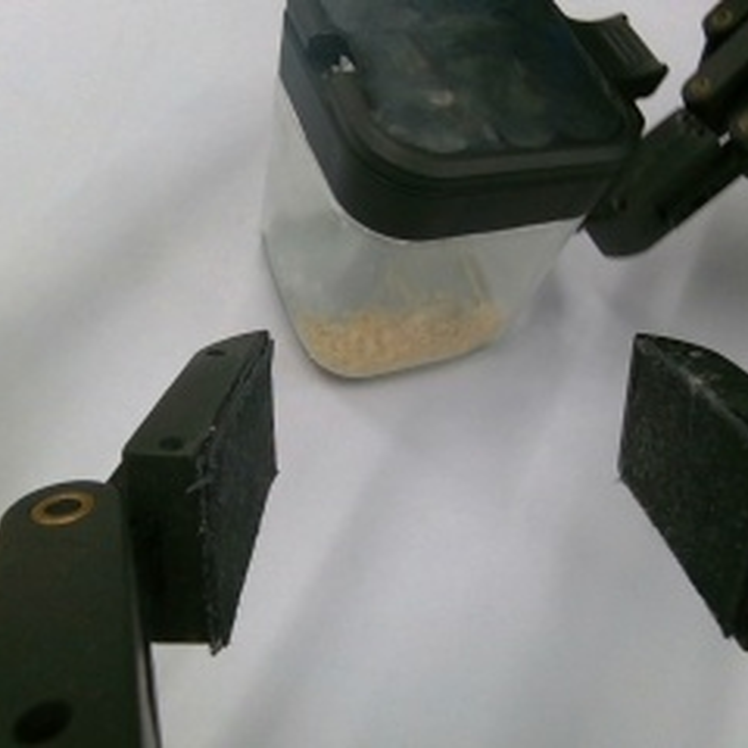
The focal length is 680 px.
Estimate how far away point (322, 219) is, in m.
0.171
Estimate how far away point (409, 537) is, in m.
0.188
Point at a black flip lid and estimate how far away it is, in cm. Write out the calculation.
Location: (462, 98)
Endpoints: (300, 119), (640, 119)
Size in pixels = 640 - 300 = 340 px
True size: about 8.3 cm
Distance from the camera = focal length * true size / size in pixels = 680 * 8.3 / 340 = 16.6 cm
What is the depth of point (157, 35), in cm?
26.8
